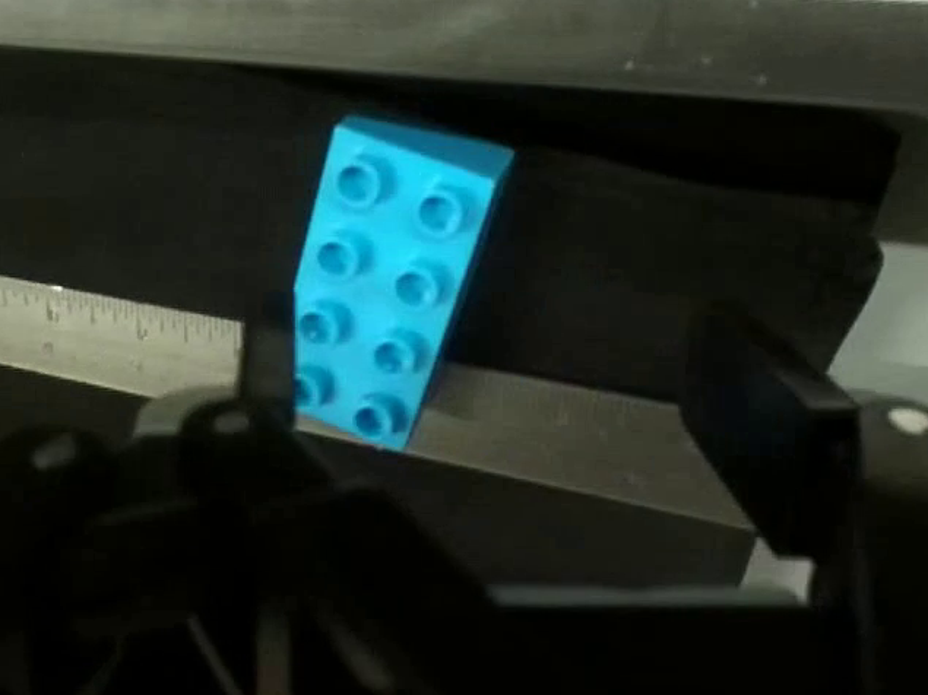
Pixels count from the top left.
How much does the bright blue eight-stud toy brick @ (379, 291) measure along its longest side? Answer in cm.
6.8 cm.

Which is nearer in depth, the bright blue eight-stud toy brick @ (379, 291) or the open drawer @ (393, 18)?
The open drawer.

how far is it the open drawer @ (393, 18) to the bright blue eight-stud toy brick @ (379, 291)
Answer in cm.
6.4 cm.

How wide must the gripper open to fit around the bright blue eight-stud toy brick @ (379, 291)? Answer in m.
0.035 m.

